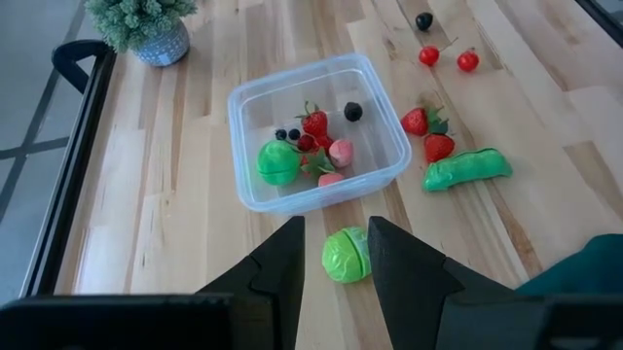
<question>How far forward of the tool tip is the red strawberry at pixel <438, 142>, along the tool axis in m? Just the number.</question>
<answer>0.238</answer>
<question>how far from the green ball-shaped toy at pixel <345, 251> are the gripper tips right now
[m] Just the number.</question>
<answer>0.189</answer>
<question>For alignment with the long green veggie, would you move the gripper left or right?</question>
<answer>right</answer>
<question>Lateral offset, tool tip to the small dark berry at pixel <353, 112> in m? Just the number. Positive means right.</question>
<answer>+0.038</answer>
<question>What's the lateral misalignment of the red strawberry at pixel <438, 142> relative to the jaws in m? Just the number. Positive means right.</question>
<answer>+0.124</answer>
